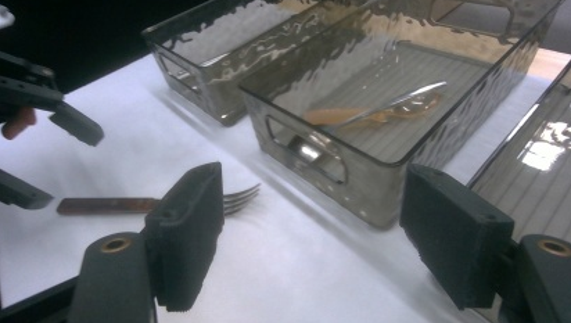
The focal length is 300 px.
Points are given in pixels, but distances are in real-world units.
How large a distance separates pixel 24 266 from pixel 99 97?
256 mm

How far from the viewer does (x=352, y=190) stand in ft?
0.70

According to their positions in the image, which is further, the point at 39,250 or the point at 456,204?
the point at 39,250

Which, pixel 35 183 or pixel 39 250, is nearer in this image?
pixel 39 250

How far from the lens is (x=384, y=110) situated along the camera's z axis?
302 mm

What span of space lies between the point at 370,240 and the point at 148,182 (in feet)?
0.71

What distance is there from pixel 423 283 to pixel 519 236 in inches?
3.00

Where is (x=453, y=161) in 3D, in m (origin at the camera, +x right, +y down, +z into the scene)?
(0.143, 0.000, 0.256)

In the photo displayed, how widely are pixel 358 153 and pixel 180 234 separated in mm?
133

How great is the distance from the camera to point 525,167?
9.45 inches

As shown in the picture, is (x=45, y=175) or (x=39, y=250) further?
(x=45, y=175)

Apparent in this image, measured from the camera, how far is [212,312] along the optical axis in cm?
20.4

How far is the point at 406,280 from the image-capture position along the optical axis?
19.8cm

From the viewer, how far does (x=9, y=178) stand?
20.7 cm

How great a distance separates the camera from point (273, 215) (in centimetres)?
25.0

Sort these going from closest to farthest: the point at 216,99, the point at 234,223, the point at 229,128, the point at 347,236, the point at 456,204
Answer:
the point at 456,204
the point at 347,236
the point at 234,223
the point at 216,99
the point at 229,128

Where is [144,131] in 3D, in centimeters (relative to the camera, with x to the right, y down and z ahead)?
(-16.8, -3.6, 35.9)

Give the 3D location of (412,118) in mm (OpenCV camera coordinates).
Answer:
(125, -42, 298)

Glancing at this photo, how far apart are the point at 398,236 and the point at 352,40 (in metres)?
0.22

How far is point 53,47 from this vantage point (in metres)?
0.77

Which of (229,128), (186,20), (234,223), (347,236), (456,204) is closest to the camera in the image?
(456,204)

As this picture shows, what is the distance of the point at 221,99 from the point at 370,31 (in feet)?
0.62

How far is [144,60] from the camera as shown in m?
0.49
